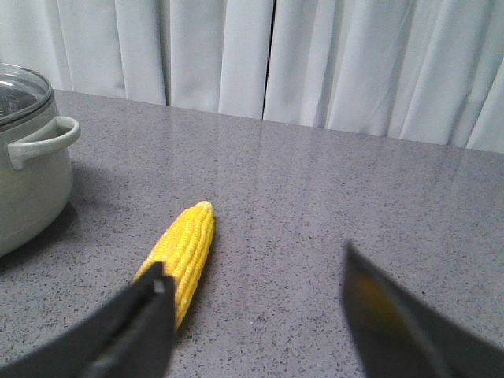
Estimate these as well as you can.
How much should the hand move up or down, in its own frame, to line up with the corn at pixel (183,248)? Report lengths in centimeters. down: 10.9 cm
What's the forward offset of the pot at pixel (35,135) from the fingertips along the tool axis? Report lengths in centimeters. roughly 23.8 cm
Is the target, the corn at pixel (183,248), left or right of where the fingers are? left
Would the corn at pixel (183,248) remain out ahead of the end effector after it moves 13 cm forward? yes
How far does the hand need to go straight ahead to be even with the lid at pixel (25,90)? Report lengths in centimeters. roughly 33.2 cm
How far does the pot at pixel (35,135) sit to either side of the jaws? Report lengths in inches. left: 7.6 in
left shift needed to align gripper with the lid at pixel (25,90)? yes
